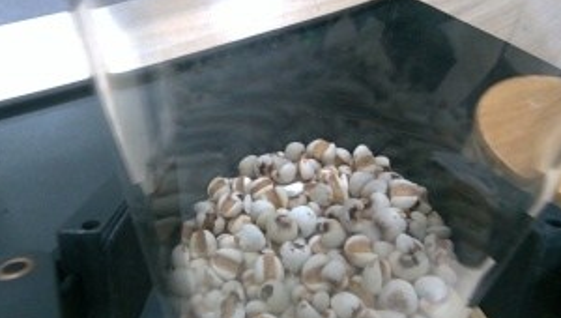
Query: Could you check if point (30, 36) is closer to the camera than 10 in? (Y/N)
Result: N
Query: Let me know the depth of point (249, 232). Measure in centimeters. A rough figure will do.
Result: 7
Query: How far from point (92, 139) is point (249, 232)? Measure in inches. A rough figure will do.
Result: 9
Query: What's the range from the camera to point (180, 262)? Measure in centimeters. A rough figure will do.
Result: 7
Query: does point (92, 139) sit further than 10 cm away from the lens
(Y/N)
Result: Y
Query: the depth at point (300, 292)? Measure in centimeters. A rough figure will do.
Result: 7
